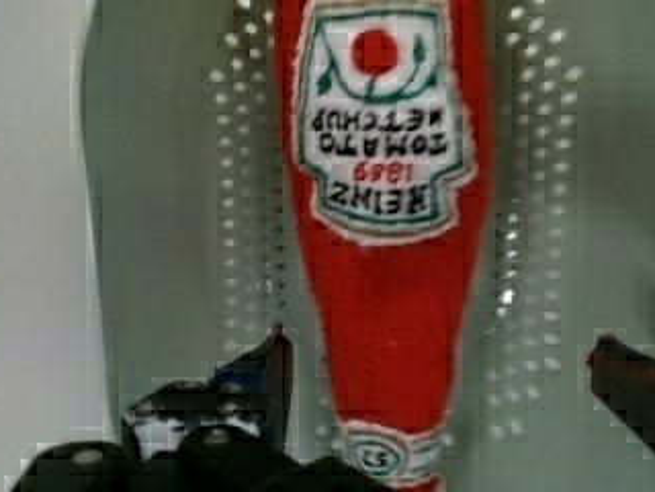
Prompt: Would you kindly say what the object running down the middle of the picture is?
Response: It is a soft, fabric-looking toy shaped like a ketchup bottle.

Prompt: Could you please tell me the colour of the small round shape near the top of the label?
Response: It is red.

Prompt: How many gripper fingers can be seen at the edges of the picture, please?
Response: Two gripper fingers can be seen, one on the left and one on the right.

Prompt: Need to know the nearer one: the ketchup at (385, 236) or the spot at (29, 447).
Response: ketchup at (385, 236)

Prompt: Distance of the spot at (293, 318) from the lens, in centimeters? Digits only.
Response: 22

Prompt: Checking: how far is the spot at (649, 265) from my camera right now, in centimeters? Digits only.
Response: 20

